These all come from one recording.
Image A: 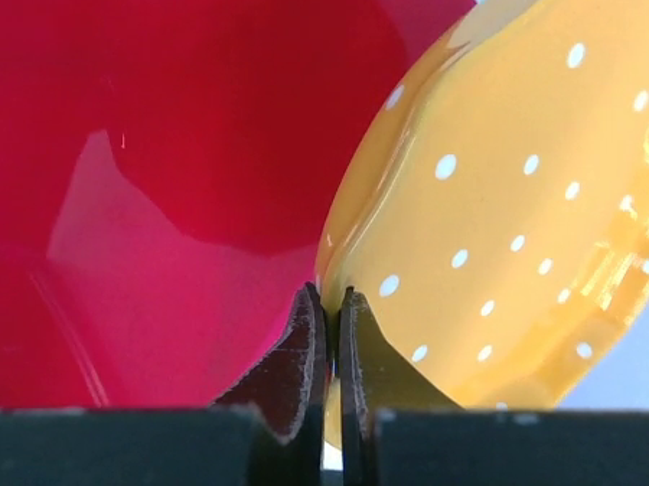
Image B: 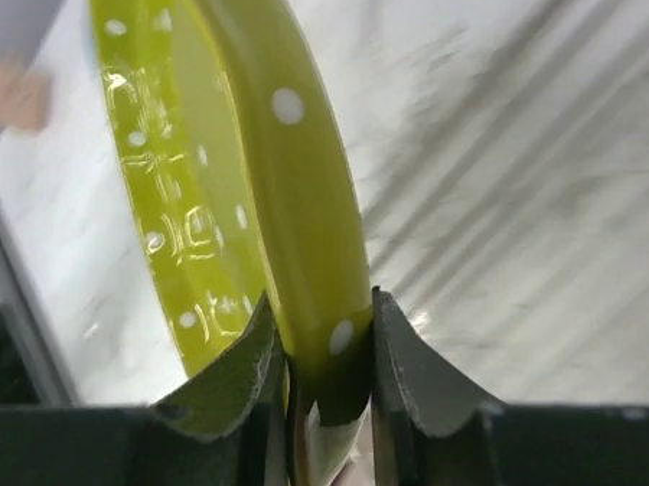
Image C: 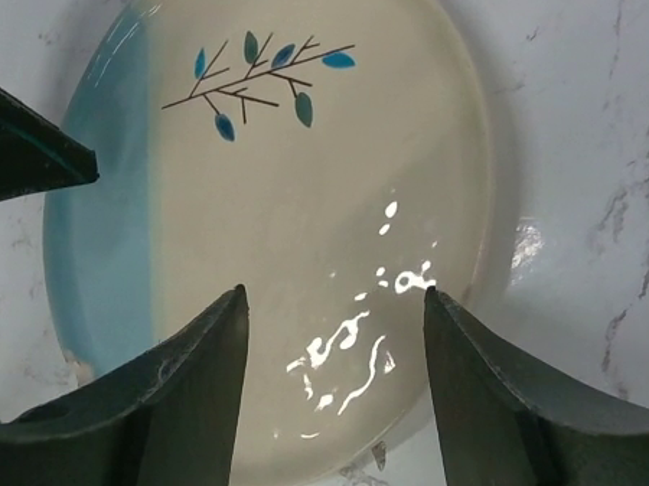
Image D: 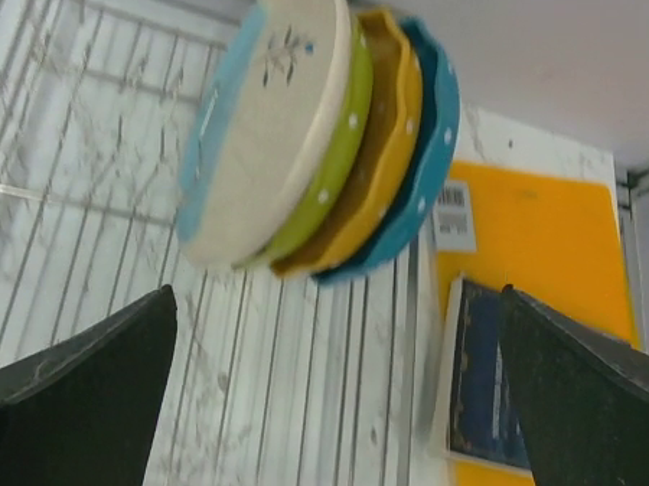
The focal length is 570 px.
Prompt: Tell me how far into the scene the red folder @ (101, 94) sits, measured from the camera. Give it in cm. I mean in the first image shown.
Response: around 19.6 centimetres

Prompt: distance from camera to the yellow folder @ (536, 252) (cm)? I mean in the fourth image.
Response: around 55.7 centimetres

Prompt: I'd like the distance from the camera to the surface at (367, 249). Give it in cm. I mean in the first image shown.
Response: around 14.9 centimetres

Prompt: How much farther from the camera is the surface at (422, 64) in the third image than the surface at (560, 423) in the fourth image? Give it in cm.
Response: 7.8 centimetres

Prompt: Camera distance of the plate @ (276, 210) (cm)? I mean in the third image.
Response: around 21.3 centimetres

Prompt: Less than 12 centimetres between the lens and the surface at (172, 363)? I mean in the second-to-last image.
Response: yes

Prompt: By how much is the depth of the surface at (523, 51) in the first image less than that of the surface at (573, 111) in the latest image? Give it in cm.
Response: 43.6 centimetres

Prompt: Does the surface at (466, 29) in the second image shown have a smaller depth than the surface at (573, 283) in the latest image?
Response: yes

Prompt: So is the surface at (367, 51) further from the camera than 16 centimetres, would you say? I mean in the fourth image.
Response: yes

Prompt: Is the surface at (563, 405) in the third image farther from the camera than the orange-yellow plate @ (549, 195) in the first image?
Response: no

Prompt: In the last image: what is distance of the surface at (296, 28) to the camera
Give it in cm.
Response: around 34.6 centimetres

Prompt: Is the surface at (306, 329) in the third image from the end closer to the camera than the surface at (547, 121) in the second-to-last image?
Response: yes

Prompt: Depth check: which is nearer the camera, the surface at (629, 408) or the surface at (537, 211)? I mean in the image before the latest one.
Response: the surface at (629, 408)

